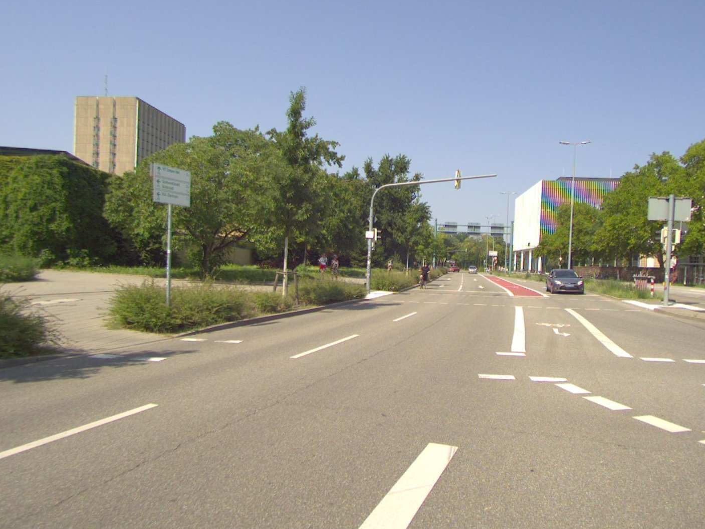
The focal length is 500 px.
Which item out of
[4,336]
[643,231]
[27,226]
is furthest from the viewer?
[643,231]

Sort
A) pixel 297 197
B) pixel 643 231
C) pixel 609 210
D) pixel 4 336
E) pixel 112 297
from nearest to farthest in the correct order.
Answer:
pixel 4 336, pixel 112 297, pixel 297 197, pixel 643 231, pixel 609 210

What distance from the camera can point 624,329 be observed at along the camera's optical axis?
39.7 feet

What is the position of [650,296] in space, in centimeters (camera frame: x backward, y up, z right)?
(-2375, -147, 1439)

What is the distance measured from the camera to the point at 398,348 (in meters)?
8.88

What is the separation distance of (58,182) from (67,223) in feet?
7.15

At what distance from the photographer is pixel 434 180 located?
79.1 ft

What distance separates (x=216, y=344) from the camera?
29.7ft

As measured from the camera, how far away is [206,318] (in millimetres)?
11218

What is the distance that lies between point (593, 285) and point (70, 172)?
31.5 meters

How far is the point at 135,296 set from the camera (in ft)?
34.4

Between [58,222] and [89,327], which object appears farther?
[58,222]

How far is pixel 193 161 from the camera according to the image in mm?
24318

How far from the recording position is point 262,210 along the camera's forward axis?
1572cm

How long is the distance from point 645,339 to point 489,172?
13997 mm

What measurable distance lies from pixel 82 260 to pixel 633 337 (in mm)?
26909

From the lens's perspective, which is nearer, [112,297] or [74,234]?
[112,297]

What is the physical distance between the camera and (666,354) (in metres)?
8.54

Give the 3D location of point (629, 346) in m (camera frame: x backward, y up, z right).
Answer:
(-9.62, -1.55, 5.42)

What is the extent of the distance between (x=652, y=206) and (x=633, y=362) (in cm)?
1605

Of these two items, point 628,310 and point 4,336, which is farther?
point 628,310

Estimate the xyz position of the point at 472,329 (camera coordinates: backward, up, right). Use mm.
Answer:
(-11709, -1489, 2846)

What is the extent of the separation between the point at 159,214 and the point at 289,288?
353 inches
